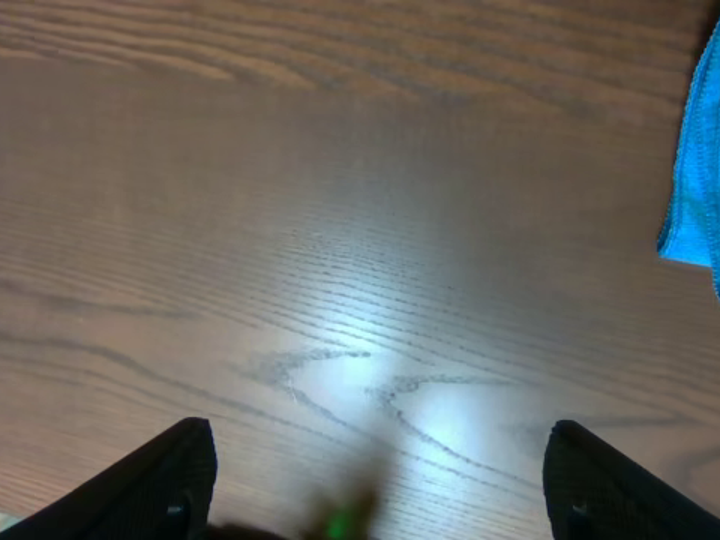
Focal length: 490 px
Guess how far the spot at (380, 24) is from the lens. Use inches. Just the number.
=> 12.0
Given the spot at (84, 150) and the spot at (309, 32), return the one closer to the camera.
=> spot at (309, 32)
The spot at (191, 506) is how far from the camera, in inches? Just the number.
=> 3.5
Please tell me the depth of the spot at (599, 470) as seen from the camera. Use inches. Just the number.
=> 2.8
what depth is the spot at (290, 254) at
Use inches. Just the number.
=> 14.2
Tell me the distance from the viewpoint to the spot at (221, 32). Use inches. Just the number.
=> 13.1
What's the spatial distance between the spot at (221, 32) and the spot at (309, 32), in inches? Just the number.
=> 2.5
